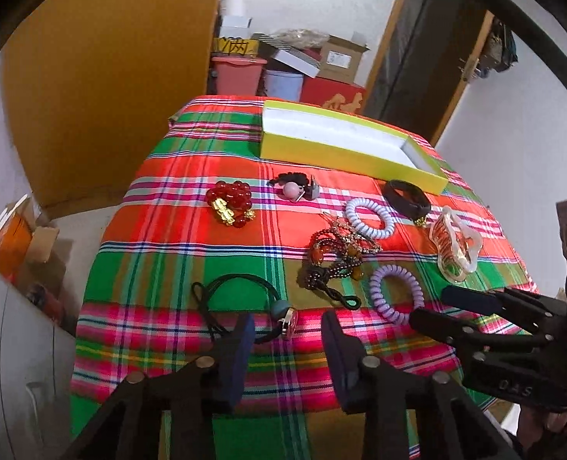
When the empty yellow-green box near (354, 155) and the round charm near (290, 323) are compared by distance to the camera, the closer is the round charm.
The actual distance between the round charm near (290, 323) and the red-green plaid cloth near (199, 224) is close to 10.7 cm.
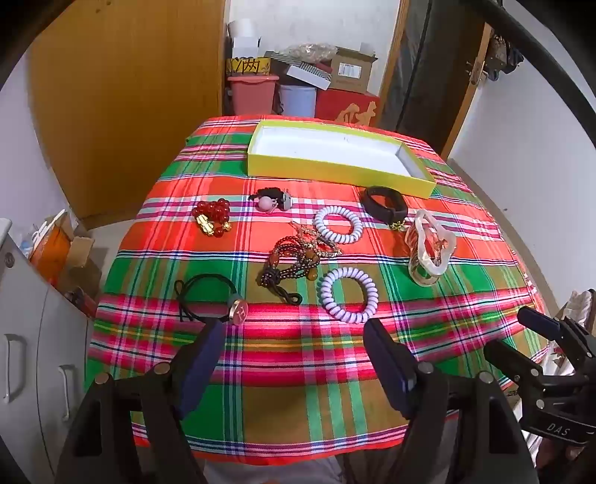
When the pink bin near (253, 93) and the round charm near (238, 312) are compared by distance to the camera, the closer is the round charm.
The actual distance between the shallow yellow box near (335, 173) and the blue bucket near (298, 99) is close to 88.4 cm.
